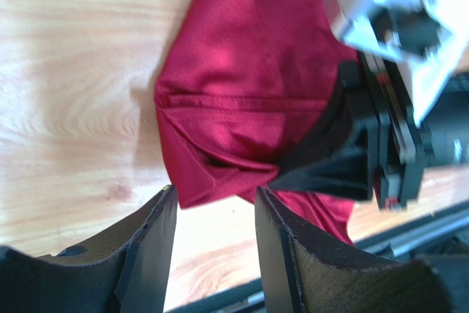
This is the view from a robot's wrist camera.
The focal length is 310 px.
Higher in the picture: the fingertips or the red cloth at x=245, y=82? The red cloth at x=245, y=82
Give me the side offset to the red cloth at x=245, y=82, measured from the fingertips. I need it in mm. 21mm right
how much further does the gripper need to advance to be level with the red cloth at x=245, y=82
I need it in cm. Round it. About 11cm
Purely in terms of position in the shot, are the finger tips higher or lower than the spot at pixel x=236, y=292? Higher
